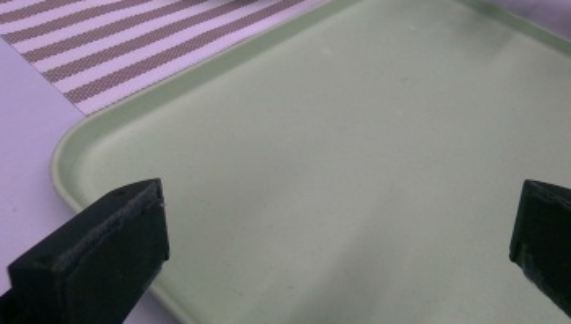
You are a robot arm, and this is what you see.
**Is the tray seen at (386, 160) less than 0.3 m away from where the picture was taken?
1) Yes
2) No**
1)

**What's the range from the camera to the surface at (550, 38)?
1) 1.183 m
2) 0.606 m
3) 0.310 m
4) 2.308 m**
3)

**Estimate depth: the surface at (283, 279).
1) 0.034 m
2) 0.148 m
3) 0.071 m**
2)

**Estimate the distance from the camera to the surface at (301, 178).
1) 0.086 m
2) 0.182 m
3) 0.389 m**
2)

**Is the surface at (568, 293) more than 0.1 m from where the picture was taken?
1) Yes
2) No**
2)

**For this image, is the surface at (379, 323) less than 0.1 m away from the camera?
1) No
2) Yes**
1)

